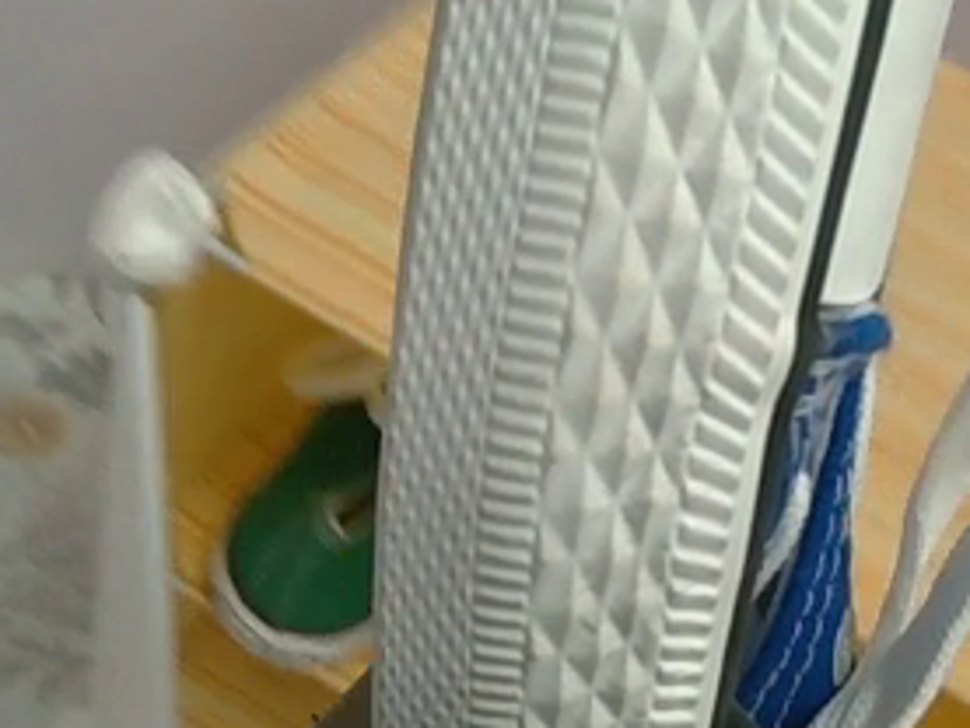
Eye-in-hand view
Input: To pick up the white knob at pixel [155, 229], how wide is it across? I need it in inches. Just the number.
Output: 1.3
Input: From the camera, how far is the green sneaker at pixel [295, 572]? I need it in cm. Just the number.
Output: 44.4
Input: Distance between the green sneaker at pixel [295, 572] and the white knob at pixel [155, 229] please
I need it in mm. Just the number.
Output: 134
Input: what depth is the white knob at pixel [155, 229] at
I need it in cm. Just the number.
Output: 34.8
